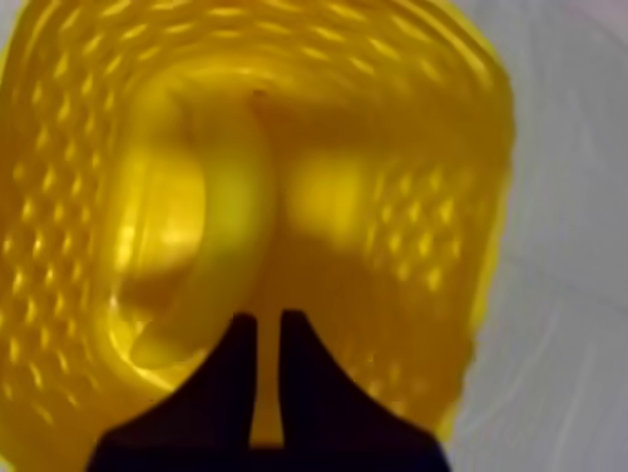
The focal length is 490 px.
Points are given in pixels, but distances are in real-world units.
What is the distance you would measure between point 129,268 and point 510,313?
222 mm

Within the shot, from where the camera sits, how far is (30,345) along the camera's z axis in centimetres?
17.6

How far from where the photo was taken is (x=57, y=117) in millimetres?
172

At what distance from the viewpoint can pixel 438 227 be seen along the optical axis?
0.205 meters

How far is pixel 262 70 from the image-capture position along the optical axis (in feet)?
0.789

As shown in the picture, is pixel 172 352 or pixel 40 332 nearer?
pixel 40 332

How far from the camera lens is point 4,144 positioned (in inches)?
5.55

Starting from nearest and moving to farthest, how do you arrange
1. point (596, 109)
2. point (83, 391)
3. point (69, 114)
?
1. point (69, 114)
2. point (83, 391)
3. point (596, 109)

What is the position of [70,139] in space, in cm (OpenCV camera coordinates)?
(-10.3, -4.1, 18.7)

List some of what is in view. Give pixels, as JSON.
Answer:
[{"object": "banana", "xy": [227, 226]}]

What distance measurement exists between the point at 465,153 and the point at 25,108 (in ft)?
0.559

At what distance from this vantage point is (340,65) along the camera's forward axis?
22.6cm

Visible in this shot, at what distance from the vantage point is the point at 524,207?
0.922 ft

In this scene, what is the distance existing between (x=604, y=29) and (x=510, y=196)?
0.539 ft

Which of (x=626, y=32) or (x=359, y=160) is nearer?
(x=359, y=160)

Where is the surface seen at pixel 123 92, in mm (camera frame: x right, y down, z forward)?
(-91, -70, 215)

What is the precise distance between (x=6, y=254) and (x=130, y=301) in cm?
8.7

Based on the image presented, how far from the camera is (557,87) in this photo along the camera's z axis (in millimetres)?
285
